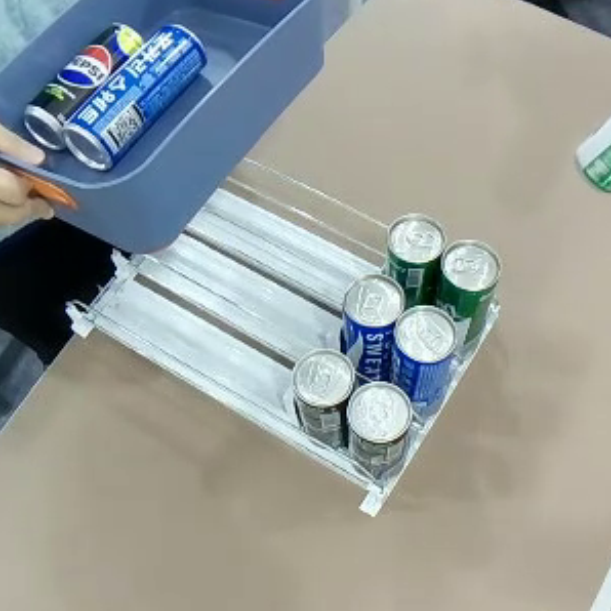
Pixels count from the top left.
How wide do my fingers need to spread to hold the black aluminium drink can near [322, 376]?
1.8 in

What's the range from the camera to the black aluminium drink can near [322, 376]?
23.7 in

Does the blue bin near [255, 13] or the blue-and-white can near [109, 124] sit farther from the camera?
the blue bin

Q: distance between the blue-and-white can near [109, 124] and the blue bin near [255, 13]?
7.8 in

